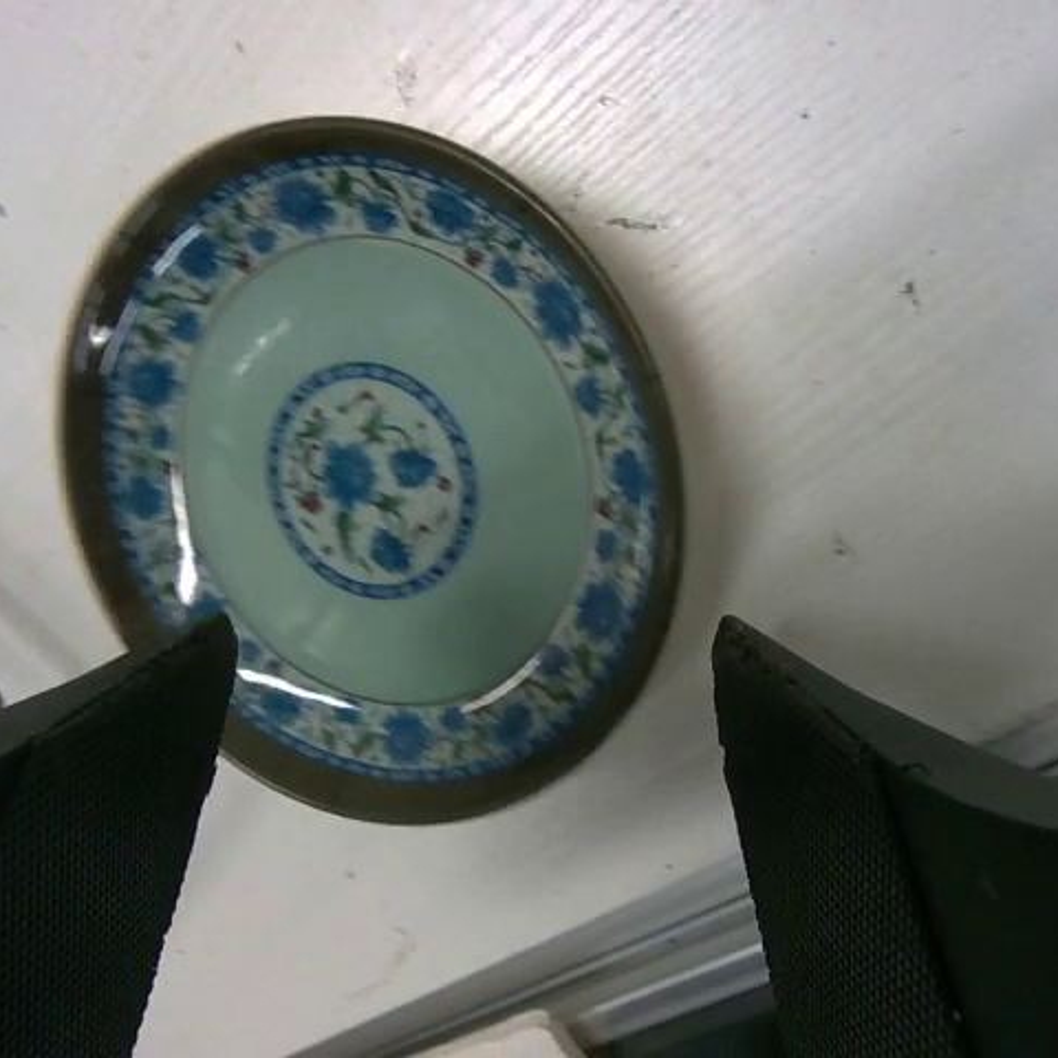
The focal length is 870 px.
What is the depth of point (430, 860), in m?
0.23
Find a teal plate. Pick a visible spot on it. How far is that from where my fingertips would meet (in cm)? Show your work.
Where the fingertips would meet: at (471, 638), depth ≈ 14.9 cm
Teal plate: at (366, 428), depth ≈ 19.3 cm
Forward = object depth - fingertip depth = 19.3 - 14.9 = 4.4 cm
Right of the fingertips ≈ -2.5 cm
Down from the fingertips ≈ -4.2 cm
Total distance = √(forward² + right² + down²) = √(4.4² + (-2.5)² + (-4.2)²) = 6.6 cm
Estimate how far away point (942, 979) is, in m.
0.07
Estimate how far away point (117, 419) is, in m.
0.21
